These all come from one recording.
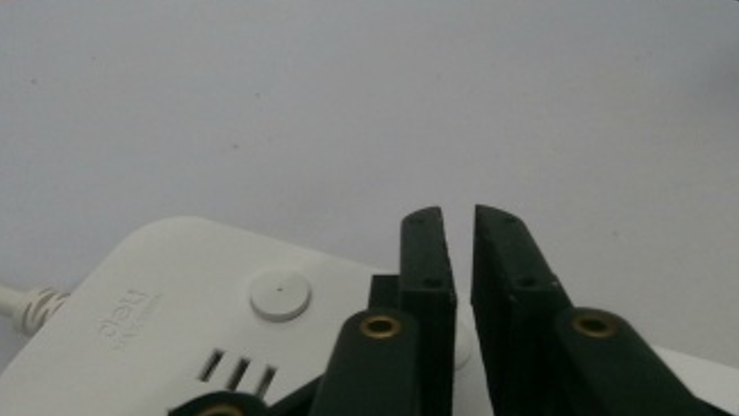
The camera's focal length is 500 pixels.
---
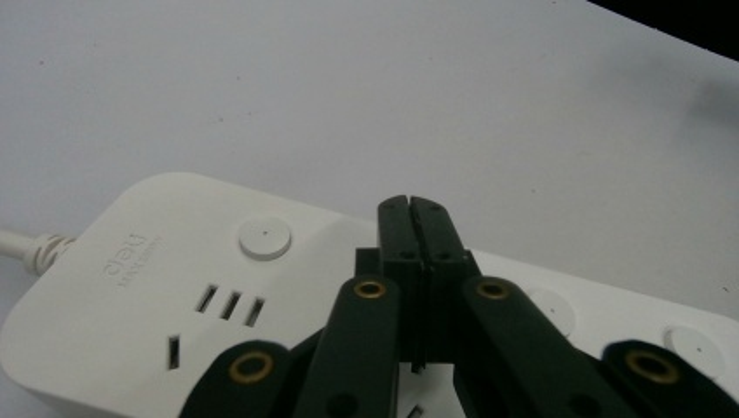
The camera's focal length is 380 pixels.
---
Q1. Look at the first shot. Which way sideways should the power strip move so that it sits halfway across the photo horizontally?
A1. Right

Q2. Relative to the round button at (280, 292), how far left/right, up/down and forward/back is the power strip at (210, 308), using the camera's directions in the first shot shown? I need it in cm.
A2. Left 1.6 centimetres; down 0.3 centimetres; back 0.4 centimetres

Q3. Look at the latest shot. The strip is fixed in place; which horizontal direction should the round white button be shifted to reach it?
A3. Left

